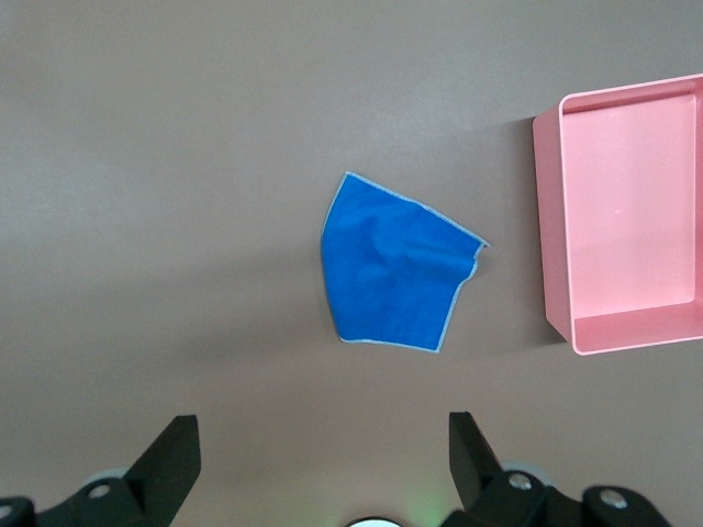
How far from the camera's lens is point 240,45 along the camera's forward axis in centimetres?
56.6

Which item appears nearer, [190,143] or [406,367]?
[190,143]

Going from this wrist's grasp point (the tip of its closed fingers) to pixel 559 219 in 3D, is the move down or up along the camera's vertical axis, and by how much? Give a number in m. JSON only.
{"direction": "up", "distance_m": 0.117}

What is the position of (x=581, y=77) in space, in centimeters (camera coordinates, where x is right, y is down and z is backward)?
(30.9, -25.5, -57.0)

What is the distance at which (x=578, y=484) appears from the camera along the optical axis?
695 mm

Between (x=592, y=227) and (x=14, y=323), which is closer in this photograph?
(x=592, y=227)

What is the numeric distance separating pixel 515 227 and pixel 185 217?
0.478 meters

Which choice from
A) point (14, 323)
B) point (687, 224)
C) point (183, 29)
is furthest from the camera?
point (14, 323)

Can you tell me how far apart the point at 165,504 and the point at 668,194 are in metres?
0.708

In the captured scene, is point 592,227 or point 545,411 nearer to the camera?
point 592,227

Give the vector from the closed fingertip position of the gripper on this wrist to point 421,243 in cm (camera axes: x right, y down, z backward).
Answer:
(10.7, -9.1, -44.7)

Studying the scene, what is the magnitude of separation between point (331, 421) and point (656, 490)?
21.62 inches

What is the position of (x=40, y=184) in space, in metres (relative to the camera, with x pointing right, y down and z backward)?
(-0.451, -0.115, -0.604)

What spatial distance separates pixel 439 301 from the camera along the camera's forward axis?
2.079ft

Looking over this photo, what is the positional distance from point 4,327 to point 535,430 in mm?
845

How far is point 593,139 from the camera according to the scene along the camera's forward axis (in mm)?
582

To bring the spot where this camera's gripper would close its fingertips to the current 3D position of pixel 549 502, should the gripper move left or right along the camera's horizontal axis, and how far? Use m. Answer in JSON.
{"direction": "right", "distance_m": 0.057}

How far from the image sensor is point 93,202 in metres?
0.609

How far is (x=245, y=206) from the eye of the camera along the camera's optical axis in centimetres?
60.9

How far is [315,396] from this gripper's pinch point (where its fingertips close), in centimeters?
52.6

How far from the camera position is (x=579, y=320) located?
0.628 metres

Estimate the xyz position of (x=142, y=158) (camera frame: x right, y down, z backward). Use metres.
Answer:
(-0.299, -0.151, -0.596)

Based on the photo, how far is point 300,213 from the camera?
24.04 inches

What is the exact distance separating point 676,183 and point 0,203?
965 millimetres

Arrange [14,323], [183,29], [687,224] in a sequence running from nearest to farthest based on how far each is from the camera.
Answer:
[183,29] < [687,224] < [14,323]

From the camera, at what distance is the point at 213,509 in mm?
708

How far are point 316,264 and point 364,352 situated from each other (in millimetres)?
155
